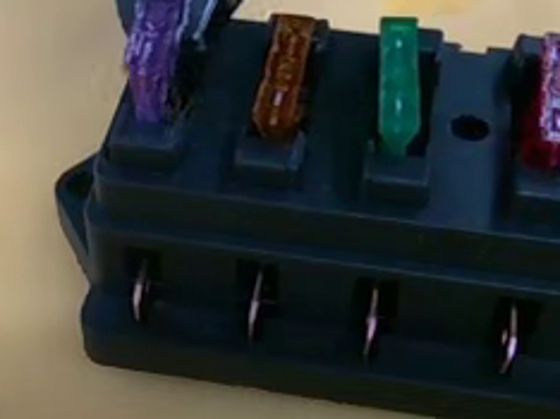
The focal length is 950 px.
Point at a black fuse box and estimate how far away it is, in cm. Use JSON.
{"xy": [463, 283], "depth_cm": 11.6}
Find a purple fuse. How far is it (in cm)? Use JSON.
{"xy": [161, 10], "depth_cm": 11.3}
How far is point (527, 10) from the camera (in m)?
0.18
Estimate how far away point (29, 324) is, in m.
0.14
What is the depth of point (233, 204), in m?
0.11
